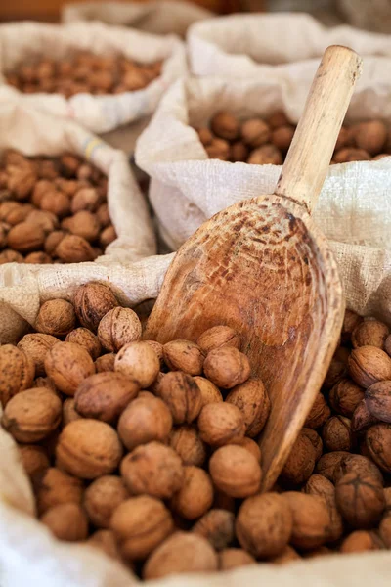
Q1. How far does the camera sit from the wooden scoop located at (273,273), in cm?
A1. 49.5

